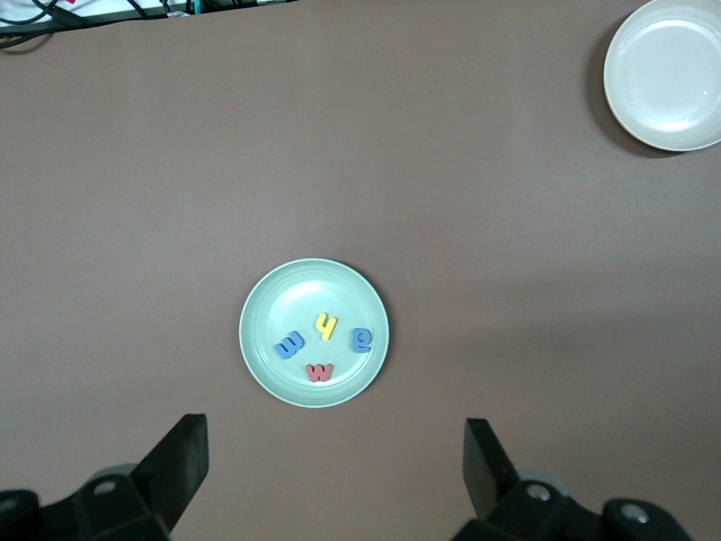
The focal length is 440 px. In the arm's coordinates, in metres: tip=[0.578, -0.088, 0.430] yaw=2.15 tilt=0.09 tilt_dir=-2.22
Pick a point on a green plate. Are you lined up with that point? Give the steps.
Green plate: at (313, 335)
Going straight down, the gripper lands at: (367, 319)
Offset right in the picture ~ -0.074 m
Offset up in the picture ~ -0.021 m
Picture right, in the arm's axes = (cos(yaw), sin(yaw)) = (cos(2.15), sin(2.15)) = (-0.547, 0.837)
Picture up, in the arm's axes = (-sin(yaw), cos(yaw)) = (-0.837, -0.547)
Move = offset right * picture right + offset up * picture up = -0.074 * (-0.547, 0.837) + (-0.021) * (-0.837, -0.547) = (0.058, -0.050) m
New position = tip + move = (0.578, -0.088) + (0.058, -0.050) = (0.636, -0.138) m
Length of the move = sqrt(0.058**2 + (-0.050)**2) = 0.077 m
Lined up (within 0.02 m)? 0.077 >= 0.02, so no
